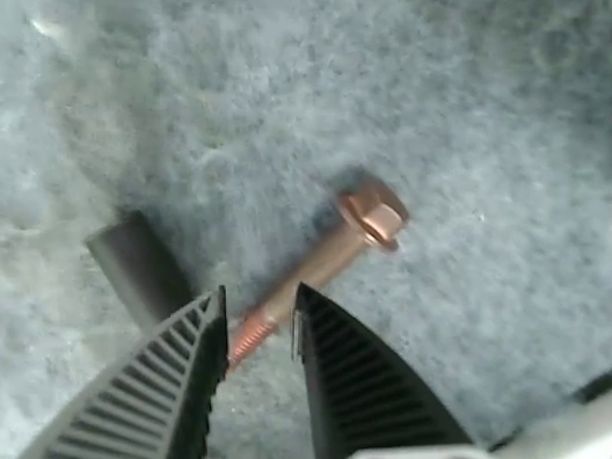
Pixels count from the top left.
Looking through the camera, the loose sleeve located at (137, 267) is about 15.1 centimeters away.
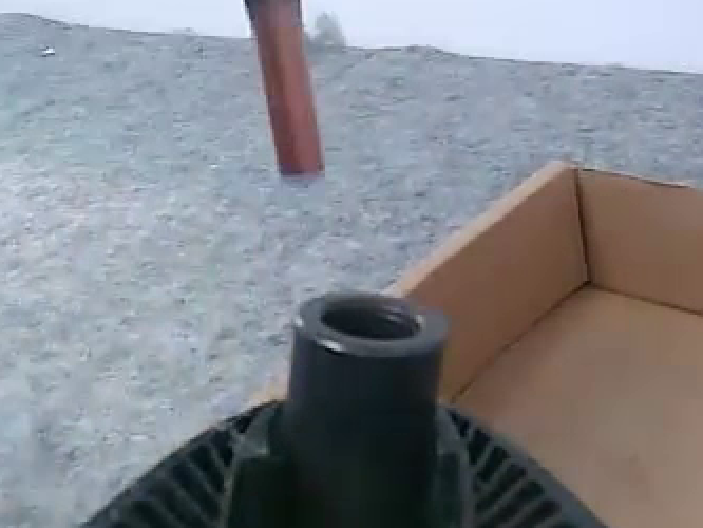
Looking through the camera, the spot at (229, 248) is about 33.9 centimeters away.
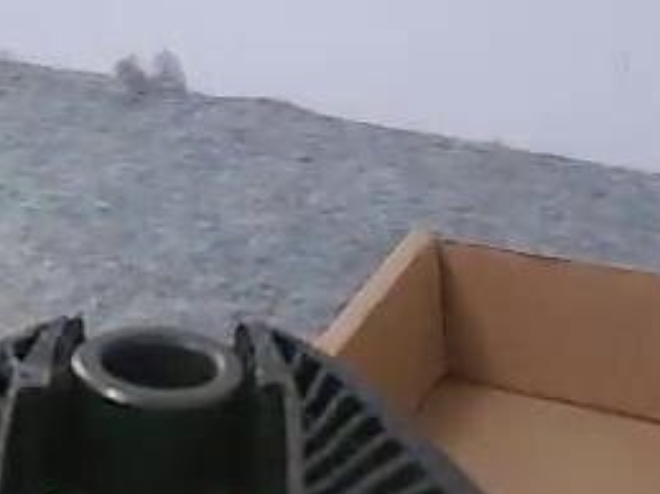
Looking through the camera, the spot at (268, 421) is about 11.4 centimeters away.
